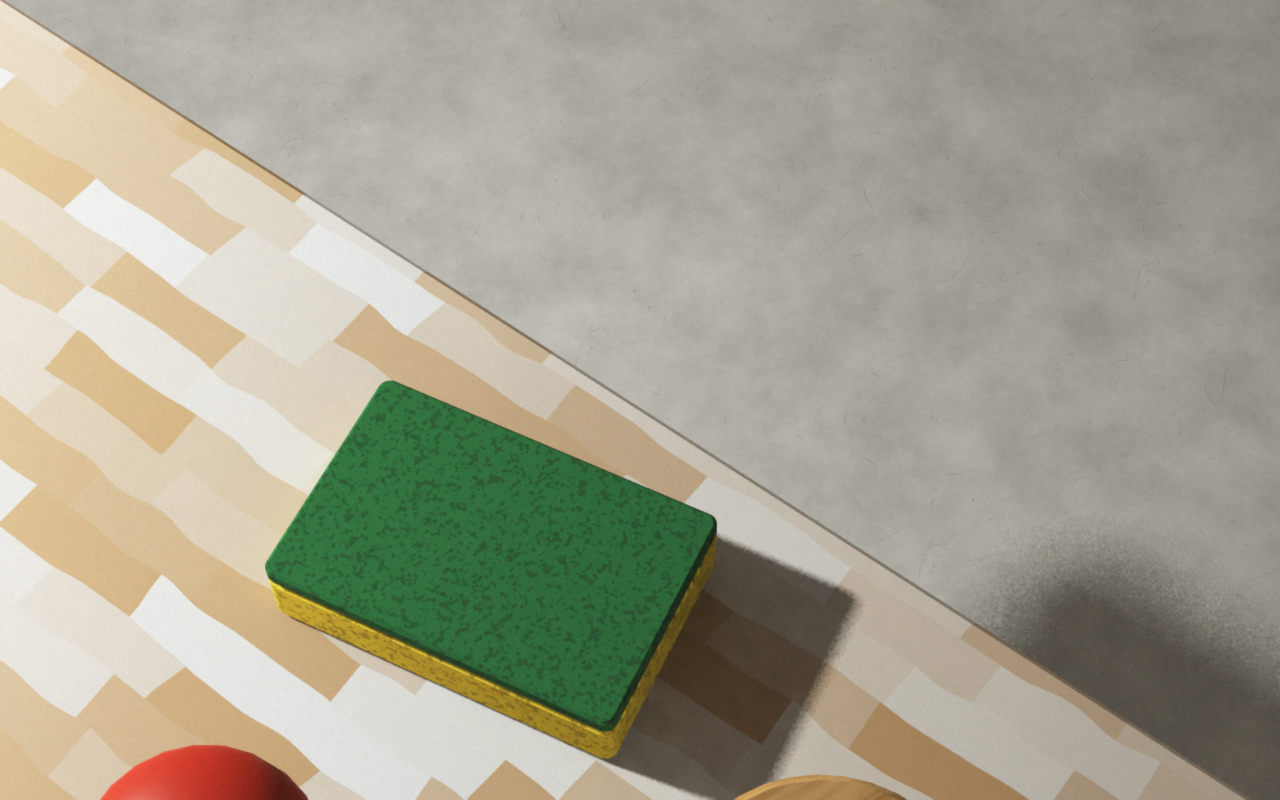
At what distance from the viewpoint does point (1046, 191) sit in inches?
61.88

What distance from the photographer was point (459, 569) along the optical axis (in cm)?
57.1

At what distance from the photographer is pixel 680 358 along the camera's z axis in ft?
4.904

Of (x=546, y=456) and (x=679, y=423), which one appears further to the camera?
(x=679, y=423)

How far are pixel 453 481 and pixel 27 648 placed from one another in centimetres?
12.8

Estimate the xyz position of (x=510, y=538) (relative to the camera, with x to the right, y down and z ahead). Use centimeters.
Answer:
(-3.6, 3.8, 57.6)

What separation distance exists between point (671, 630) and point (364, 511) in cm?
9.1

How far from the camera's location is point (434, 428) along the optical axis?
1.949ft

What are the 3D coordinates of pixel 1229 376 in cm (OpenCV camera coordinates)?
(41.8, -1.7, 148.7)

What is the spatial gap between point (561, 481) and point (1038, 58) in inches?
44.98

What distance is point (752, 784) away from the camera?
0.566 metres

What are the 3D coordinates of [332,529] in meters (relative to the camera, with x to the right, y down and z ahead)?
(-0.085, 0.036, 0.577)

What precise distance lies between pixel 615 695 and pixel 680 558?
0.144 feet

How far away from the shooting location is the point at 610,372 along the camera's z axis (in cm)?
148.9

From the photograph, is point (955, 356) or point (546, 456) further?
point (955, 356)

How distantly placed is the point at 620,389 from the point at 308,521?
0.907 meters

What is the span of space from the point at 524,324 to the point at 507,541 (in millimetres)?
940

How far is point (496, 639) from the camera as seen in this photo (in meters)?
0.560

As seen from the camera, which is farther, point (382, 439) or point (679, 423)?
point (679, 423)

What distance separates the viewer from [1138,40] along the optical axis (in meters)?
1.648

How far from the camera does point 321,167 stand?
158.3cm
